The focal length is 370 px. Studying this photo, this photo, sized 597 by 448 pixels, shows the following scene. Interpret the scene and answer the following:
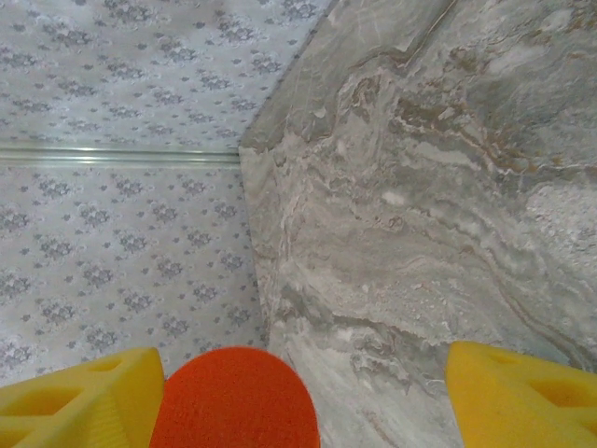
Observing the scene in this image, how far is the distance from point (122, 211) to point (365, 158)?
537mm

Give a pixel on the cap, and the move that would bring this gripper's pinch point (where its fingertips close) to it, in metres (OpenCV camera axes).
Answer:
(233,399), offset (-0.020, 0.016, 0.012)

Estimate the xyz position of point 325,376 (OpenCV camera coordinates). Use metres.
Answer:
(0.036, 0.217, 0.519)

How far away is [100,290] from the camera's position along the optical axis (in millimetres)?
678

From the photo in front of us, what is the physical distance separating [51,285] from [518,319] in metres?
0.72

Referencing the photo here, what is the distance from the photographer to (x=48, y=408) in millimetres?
71

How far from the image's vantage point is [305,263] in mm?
550

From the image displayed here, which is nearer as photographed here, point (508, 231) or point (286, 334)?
point (508, 231)

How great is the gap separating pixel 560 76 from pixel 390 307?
0.822ft

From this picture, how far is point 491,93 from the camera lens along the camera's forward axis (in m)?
0.27

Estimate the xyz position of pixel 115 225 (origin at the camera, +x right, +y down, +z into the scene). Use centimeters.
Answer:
(-36.5, 0.2, 71.6)

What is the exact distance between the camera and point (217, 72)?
0.55 m

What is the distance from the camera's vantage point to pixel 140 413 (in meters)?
0.08

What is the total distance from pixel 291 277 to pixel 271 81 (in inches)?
12.75

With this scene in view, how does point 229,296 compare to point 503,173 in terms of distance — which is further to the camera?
point 229,296

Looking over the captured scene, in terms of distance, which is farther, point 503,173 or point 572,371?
point 503,173

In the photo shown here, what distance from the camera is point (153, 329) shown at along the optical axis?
700 millimetres

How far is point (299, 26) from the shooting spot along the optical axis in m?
0.48
